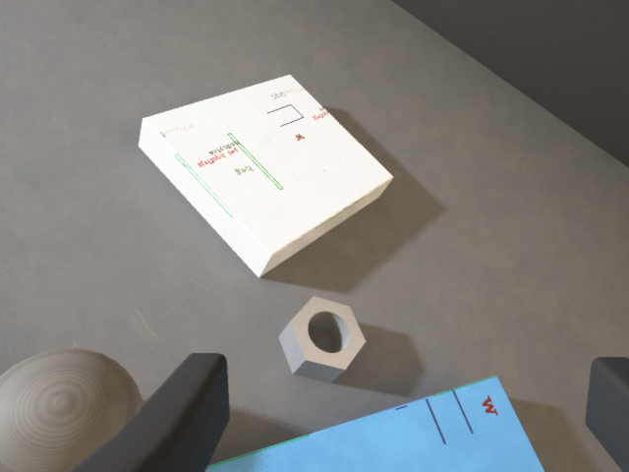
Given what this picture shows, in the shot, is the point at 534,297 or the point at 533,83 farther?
the point at 533,83

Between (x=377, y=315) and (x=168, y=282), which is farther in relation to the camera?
(x=377, y=315)

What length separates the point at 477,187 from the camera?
17.01 inches

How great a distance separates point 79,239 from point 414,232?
0.221 m

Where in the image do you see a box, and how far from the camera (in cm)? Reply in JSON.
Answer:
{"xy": [264, 167], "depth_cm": 31.3}

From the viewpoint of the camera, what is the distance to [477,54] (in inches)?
22.79

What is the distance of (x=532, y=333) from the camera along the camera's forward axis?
35.2 centimetres

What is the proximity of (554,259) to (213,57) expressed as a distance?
33.1cm

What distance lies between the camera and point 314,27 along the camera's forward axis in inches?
18.96

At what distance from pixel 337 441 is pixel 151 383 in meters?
0.091

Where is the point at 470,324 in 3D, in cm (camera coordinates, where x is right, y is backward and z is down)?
(10.9, -33.5, 6.1)

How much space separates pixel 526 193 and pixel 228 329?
0.326 m

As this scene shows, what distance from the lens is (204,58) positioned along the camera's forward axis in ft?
1.284

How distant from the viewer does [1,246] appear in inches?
9.92

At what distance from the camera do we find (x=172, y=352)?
9.89 inches

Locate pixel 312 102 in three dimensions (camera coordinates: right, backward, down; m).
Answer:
(-0.001, -0.369, -0.100)

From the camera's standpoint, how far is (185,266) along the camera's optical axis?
0.922 feet

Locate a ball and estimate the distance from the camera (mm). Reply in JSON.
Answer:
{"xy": [50, 412], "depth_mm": 168}

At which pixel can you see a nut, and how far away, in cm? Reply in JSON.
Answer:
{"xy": [334, 326], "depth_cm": 28.2}
